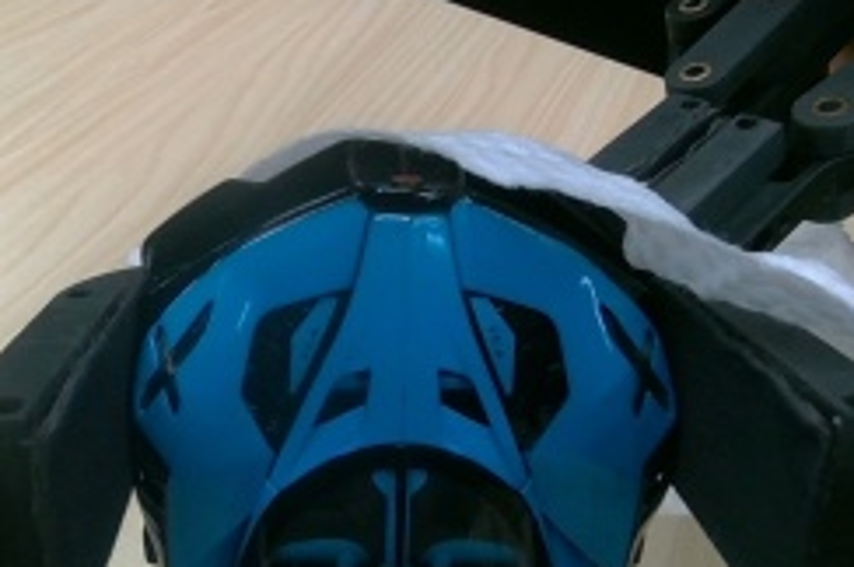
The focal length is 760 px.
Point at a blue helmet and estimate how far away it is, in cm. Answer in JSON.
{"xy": [400, 390], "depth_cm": 7.8}
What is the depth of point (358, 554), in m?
0.078
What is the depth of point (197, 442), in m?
0.082
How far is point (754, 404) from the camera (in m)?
0.073
